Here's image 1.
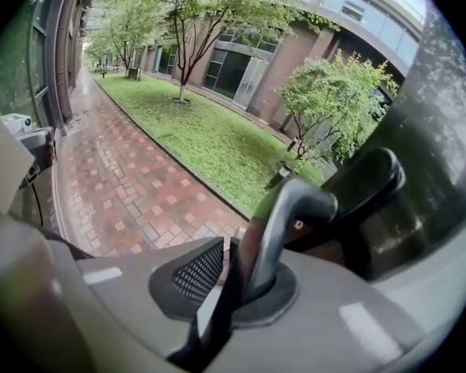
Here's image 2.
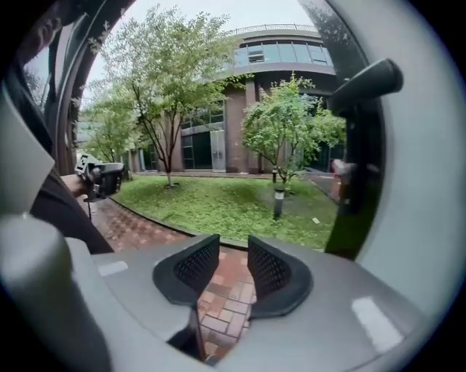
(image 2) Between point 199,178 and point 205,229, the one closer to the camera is point 205,229.
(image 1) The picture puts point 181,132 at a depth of 210 cm.
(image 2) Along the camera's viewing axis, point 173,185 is 410 cm out.
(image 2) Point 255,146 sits 247 cm from the camera.
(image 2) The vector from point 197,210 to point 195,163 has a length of 586 cm.
